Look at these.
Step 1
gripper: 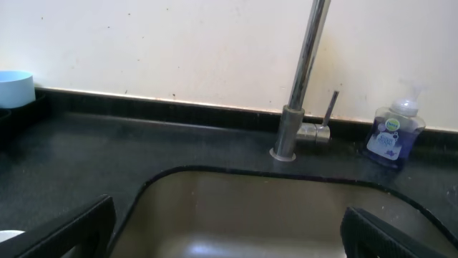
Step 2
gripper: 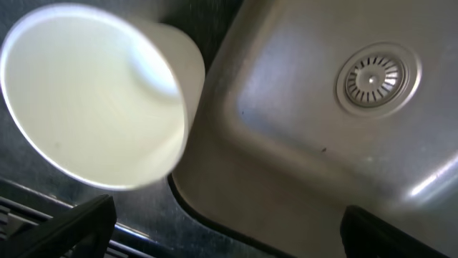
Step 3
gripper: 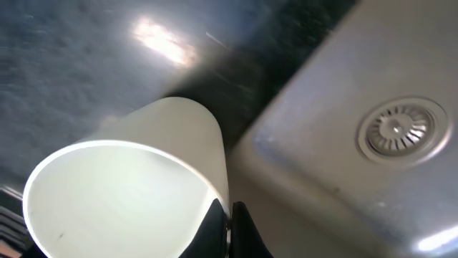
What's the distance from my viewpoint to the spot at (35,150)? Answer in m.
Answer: Estimated at 0.203 metres.
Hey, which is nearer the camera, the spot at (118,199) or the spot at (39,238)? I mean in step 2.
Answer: Should be the spot at (39,238).
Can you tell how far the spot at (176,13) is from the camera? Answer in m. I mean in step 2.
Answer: Somewhere near 0.154 metres.
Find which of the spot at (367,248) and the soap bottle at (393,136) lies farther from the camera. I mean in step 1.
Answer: The soap bottle at (393,136), by depth.
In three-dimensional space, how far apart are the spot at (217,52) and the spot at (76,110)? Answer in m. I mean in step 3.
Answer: ~0.117 metres
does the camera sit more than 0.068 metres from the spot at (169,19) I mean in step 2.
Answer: yep
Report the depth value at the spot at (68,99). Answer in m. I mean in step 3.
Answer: Roughly 0.171 metres.
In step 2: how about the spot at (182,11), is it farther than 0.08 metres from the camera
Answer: yep
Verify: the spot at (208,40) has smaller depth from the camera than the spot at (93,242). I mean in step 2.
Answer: nope
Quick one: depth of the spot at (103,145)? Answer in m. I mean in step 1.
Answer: About 0.406 metres.
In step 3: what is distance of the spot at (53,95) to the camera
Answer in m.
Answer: Estimated at 0.171 metres.
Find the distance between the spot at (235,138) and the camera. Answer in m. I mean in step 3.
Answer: The camera is 0.164 metres from the spot at (235,138).
